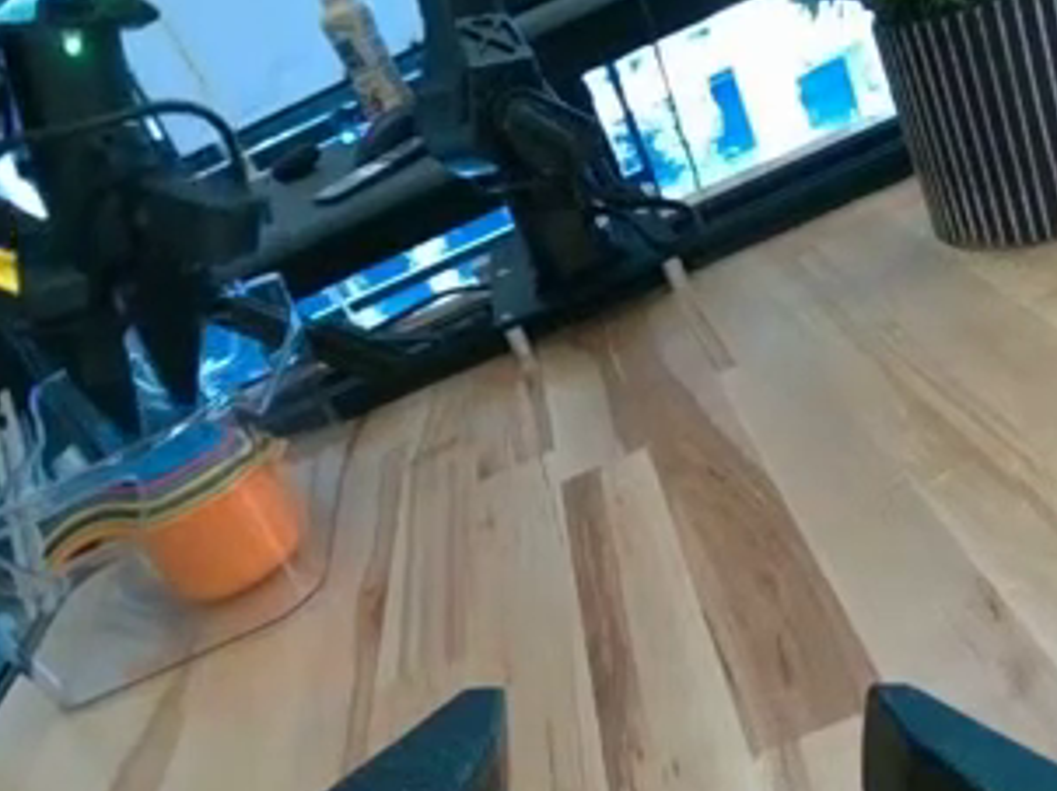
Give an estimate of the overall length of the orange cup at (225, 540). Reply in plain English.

I'd put the orange cup at (225, 540) at 7.2 cm.

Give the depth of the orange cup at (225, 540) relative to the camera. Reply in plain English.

Around 51.6 cm.

